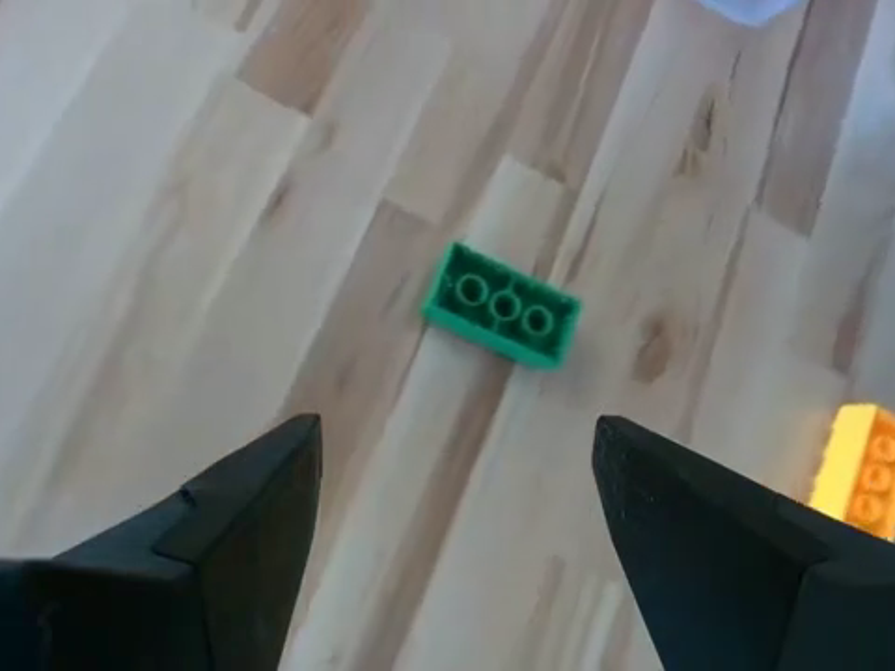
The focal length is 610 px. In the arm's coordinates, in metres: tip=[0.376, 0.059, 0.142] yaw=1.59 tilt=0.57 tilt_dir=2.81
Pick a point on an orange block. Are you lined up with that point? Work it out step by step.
Orange block: pixel (871, 453)
Going straight down, the gripper lands at: (362, 449)
Gap right in the picture ~ 0.247 m
Gap up in the picture ~ -0.003 m
Picture right, in the arm's axes = (cos(yaw), sin(yaw)) = (cos(1.59), sin(1.59)) = (-0.019, 1.000)
Picture up, in the arm's axes = (-sin(yaw), cos(yaw)) = (-1.000, -0.019)
Move = gap right * picture right + gap up * picture up = 0.247 * (-0.019, 1.000) + (-0.003) * (-1.000, -0.019) = (-0.002, 0.247) m
Target = tip + move = (0.376, 0.059) + (-0.002, 0.247) = (0.374, 0.306) m
Length of the move = sqrt((-0.002)**2 + 0.247**2) = 0.247 m
Lined up (within 0.02 m)? 0.247 >= 0.02, so no
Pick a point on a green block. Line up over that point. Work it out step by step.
Green block: pixel (491, 304)
Going straight down, the gripper lands at: (362, 449)
Gap right in the picture ~ 0.052 m
Gap up in the picture ~ 0.061 m
Picture right, in the arm's axes = (cos(yaw), sin(yaw)) = (cos(1.59), sin(1.59)) = (-0.019, 1.000)
Picture up, in the arm's axes = (-sin(yaw), cos(yaw)) = (-1.000, -0.019)
Move = gap right * picture right + gap up * picture up = 0.052 * (-0.019, 1.000) + 0.061 * (-1.000, -0.019) = (-0.062, 0.051) m
Target = tip + move = (0.376, 0.059) + (-0.062, 0.051) = (0.314, 0.110) m
Length of the move = sqrt((-0.062)**2 + 0.051**2) = 0.080 m
Lined up before the move (within 0.02 m)? 0.080 >= 0.02, so no
